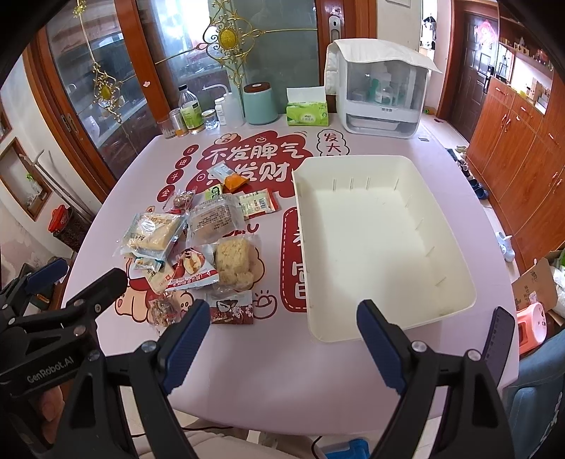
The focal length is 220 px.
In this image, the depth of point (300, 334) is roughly 29.5 cm.
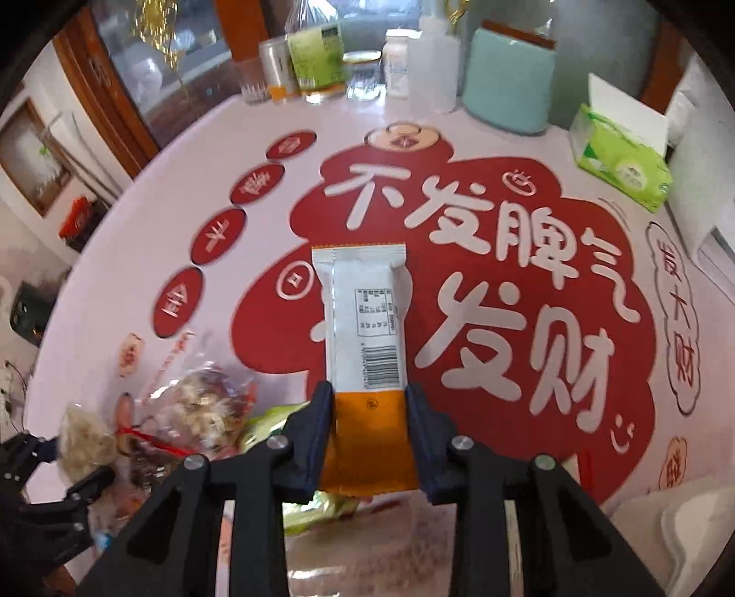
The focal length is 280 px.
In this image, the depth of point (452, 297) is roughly 16.8 cm.
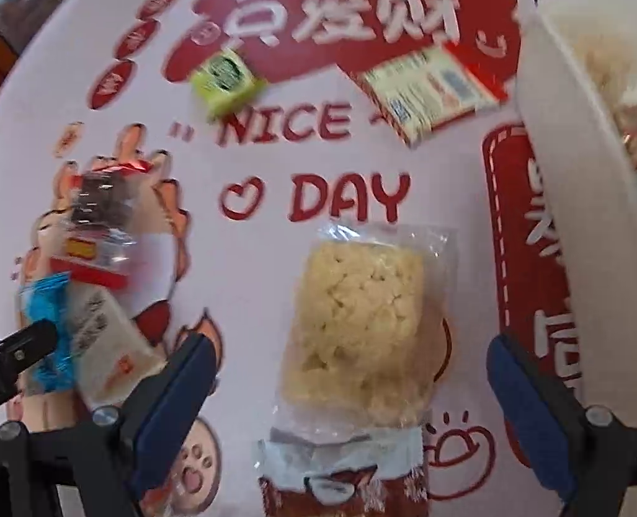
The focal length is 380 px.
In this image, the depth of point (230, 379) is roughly 19.5 cm.
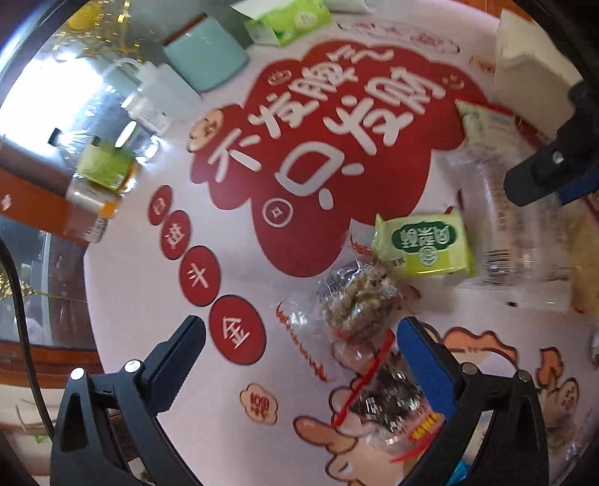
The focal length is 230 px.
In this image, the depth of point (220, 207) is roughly 21.8 cm.
